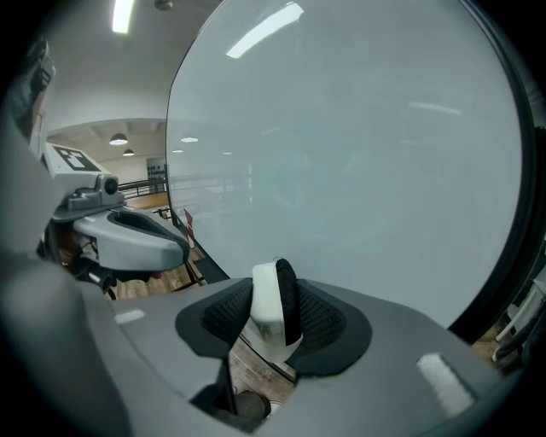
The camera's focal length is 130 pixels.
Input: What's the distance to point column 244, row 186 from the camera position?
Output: 16.6 cm
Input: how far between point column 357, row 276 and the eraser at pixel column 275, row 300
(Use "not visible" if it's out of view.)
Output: 7.0 cm
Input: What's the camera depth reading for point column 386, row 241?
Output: 7.3 cm
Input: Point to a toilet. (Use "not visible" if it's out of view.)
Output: not visible
